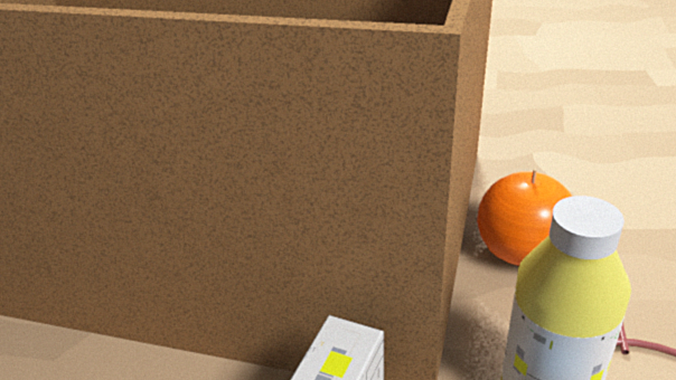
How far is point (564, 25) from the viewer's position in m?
0.80

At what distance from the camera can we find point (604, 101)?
0.66m

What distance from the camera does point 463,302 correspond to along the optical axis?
0.46m

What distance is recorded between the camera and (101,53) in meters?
0.31

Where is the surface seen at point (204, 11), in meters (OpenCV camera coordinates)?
(-0.111, -0.148, 0.574)

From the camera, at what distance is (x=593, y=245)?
1.014 feet

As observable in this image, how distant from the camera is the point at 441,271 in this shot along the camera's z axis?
1.106ft

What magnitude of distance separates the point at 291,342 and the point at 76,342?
14.8 cm

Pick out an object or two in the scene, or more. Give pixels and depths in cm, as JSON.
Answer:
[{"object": "bottle", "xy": [566, 310], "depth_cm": 32.2}]

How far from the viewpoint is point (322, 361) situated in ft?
1.08

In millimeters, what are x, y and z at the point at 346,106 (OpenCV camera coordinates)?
(3, -35, 296)

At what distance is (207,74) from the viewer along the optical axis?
0.998 ft
